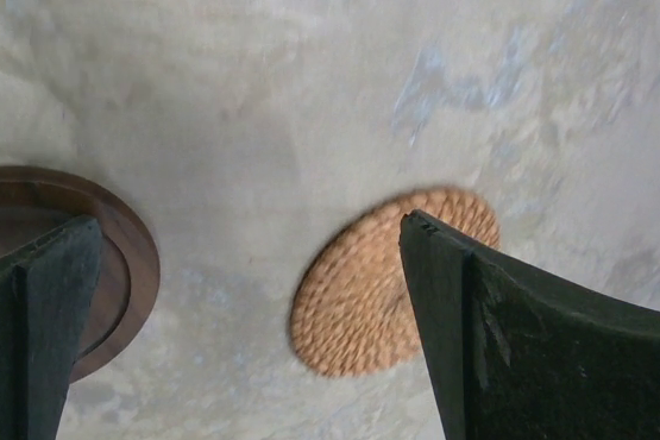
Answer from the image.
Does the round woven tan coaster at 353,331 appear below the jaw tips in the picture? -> Yes
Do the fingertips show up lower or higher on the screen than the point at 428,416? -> Higher
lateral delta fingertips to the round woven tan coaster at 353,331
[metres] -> 0.047 m right
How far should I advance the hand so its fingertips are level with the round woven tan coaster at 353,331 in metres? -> Around 0.006 m
